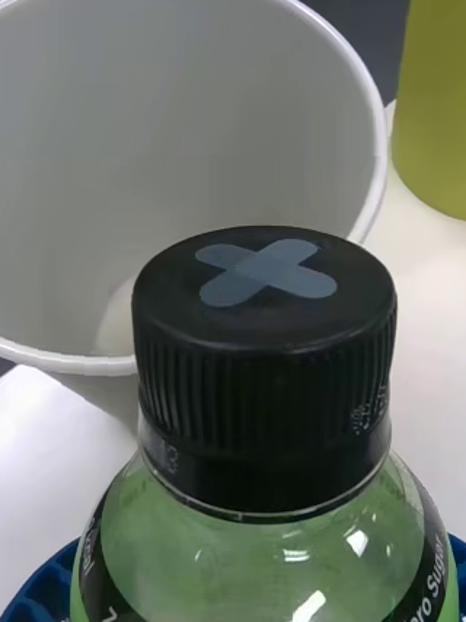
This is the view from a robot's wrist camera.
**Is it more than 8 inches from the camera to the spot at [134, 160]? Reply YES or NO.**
YES

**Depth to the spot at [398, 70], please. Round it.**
62 inches

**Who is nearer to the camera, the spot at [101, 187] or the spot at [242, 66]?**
The spot at [242, 66]

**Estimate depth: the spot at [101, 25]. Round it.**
12 inches

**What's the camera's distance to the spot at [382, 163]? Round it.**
9 inches

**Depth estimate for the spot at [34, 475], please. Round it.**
16 inches

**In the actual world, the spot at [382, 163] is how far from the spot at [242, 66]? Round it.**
5 inches

